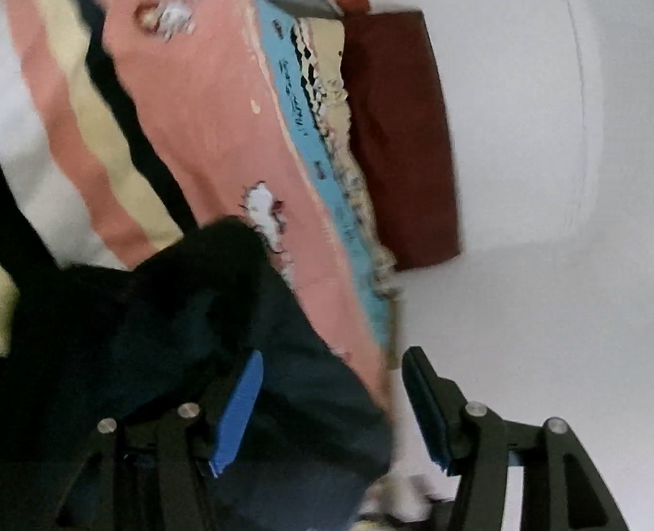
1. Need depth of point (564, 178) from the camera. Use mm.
1339
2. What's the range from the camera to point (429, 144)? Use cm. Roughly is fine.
133
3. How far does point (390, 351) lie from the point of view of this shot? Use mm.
1425
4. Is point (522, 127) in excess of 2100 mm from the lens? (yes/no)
No.
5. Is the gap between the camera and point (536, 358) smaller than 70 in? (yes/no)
Yes.
